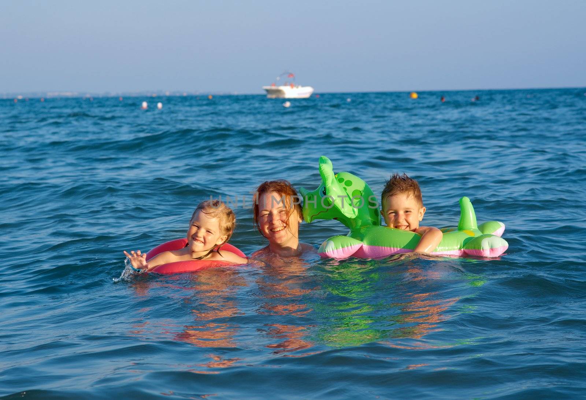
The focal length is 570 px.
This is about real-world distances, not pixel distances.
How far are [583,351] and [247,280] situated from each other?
2761 mm

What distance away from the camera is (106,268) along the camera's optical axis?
587 cm

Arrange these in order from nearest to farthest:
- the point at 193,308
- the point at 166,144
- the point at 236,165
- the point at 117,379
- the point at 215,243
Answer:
the point at 117,379
the point at 193,308
the point at 215,243
the point at 236,165
the point at 166,144

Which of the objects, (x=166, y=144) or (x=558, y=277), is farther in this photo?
(x=166, y=144)

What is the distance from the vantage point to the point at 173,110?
141ft

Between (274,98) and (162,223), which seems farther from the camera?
(274,98)

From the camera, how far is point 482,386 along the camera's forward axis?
2.96 m

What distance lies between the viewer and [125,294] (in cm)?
487

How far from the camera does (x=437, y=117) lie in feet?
91.0

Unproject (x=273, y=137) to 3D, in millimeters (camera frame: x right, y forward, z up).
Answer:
(-613, 17422, 1916)

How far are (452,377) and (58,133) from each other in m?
20.4

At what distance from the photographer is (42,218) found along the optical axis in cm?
841

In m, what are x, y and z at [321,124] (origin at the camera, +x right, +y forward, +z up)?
(1.18, 23.61, 3.15)

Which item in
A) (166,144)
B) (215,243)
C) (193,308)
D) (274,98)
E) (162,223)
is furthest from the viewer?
(274,98)

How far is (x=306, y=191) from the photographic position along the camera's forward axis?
5.68 metres

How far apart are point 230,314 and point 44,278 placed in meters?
2.45

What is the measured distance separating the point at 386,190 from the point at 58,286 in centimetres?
322

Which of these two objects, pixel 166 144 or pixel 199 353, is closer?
pixel 199 353

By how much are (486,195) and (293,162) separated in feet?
14.9

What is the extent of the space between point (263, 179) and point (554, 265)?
6218mm

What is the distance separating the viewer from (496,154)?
13.4 metres

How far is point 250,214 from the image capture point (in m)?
8.48

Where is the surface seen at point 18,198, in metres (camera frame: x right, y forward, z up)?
(-4.71, 9.75, 0.02)
